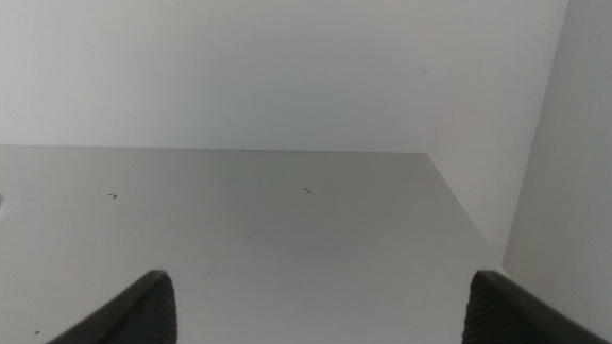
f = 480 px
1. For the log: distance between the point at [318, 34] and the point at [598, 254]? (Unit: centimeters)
Around 41.7 centimeters.
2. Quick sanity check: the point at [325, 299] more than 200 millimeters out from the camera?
yes
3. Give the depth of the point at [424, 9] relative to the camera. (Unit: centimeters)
60.7 centimeters from the camera.
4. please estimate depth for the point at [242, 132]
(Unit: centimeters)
Around 66.5 centimeters.
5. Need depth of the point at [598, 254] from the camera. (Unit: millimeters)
Around 551 millimeters.
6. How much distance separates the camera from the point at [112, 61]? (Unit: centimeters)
Estimated at 61.1 centimeters.
